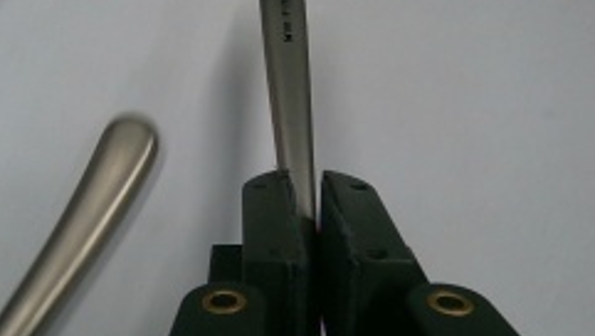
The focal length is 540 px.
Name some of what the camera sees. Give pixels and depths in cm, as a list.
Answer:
- metal utensil (287, 72): 11.7 cm

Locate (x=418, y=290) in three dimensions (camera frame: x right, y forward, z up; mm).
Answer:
(15, 70, -16)

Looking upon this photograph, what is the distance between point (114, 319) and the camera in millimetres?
134

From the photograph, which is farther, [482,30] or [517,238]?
[482,30]

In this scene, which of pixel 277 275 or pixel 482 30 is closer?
pixel 277 275

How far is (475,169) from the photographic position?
173 millimetres

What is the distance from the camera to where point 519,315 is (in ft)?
0.49

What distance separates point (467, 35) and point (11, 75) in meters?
0.16

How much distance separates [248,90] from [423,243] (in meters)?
0.07

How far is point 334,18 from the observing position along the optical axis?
0.670ft

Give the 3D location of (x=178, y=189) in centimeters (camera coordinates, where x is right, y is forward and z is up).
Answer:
(-3.5, 15.7, -0.6)

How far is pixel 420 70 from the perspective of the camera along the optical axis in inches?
7.63

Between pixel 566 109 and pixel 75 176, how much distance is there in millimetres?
164

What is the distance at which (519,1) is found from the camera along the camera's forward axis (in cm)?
22.1

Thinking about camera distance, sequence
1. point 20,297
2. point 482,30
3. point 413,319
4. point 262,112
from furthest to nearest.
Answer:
point 482,30, point 262,112, point 20,297, point 413,319

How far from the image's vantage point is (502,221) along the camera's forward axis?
0.537ft

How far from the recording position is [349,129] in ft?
0.58
